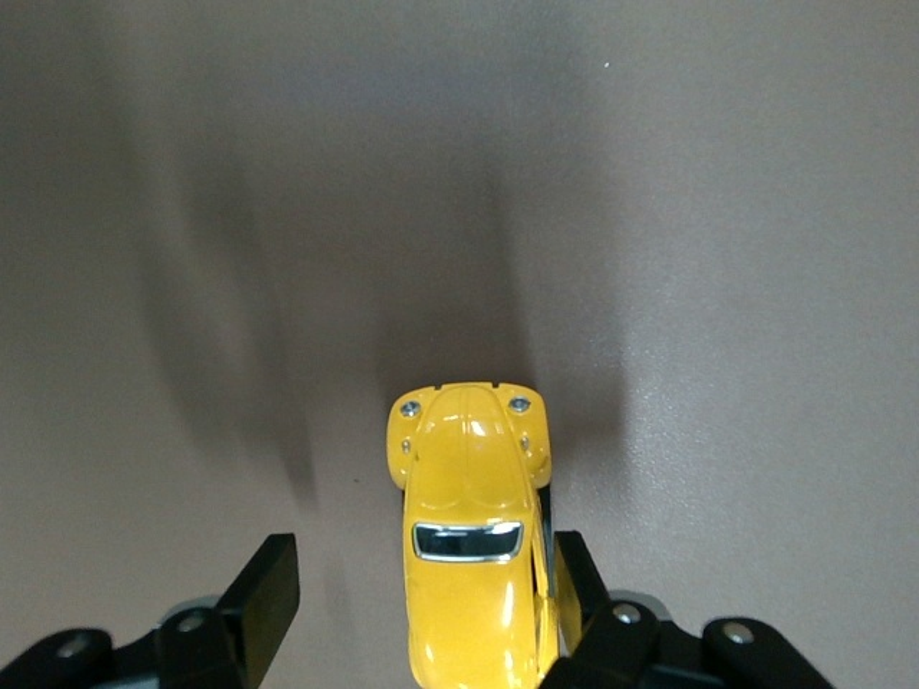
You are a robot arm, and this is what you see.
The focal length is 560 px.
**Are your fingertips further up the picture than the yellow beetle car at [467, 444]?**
No

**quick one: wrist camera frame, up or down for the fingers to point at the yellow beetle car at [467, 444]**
Up

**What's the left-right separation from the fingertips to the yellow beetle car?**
1.2 cm right

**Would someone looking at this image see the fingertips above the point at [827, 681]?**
Yes

